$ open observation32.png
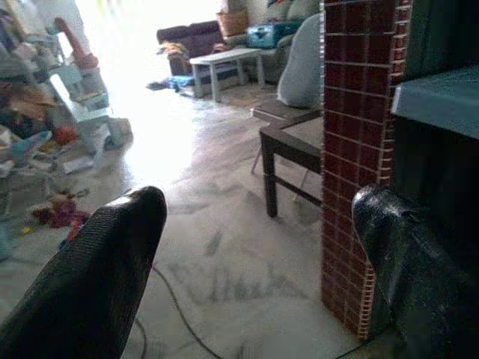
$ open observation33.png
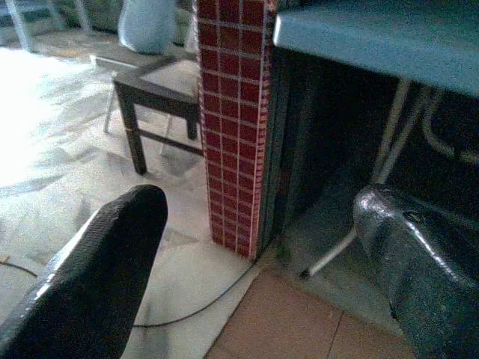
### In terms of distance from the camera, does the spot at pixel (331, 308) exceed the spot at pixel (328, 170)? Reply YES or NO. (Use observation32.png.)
YES.

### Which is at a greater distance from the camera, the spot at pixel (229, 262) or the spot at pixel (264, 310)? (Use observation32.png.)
The spot at pixel (229, 262).

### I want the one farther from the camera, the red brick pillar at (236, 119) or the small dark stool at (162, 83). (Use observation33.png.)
The small dark stool.

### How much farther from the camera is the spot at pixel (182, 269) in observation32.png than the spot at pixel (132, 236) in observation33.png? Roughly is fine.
106 cm.

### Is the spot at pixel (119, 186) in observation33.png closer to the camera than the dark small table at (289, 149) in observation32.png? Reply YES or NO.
NO.

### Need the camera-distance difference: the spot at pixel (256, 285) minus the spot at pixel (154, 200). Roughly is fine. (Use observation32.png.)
93 cm.

